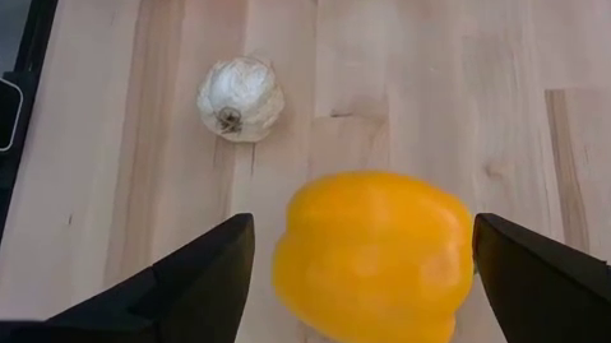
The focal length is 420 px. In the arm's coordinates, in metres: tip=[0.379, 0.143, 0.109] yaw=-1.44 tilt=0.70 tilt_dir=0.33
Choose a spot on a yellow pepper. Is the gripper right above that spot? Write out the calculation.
Yellow pepper: pixel (373, 256)
Where the gripper would land: (385, 256)
Gap right in the image: about -0.005 m
Gap up in the image: about 0.000 m
Image right, in the arm's axes = (cos(yaw), sin(yaw)) = (cos(-1.44), sin(-1.44)) = (0.130, -0.991)
Image up, in the arm's axes = (-sin(yaw), cos(yaw)) = (0.991, 0.130)
Move = gap right * image right + gap up * image up = -0.005 * (0.130, -0.991) + 0.000 * (0.991, 0.130) = (-0.001, 0.005) m
Goal = tip + move = (0.379, 0.143) + (-0.001, 0.005) = (0.378, 0.148) m
Distance to move = sqrt((-0.001)^2 + 0.005^2) = 0.005 m
Lined up (within 0.02 m)? 0.005 < 0.02, so yes
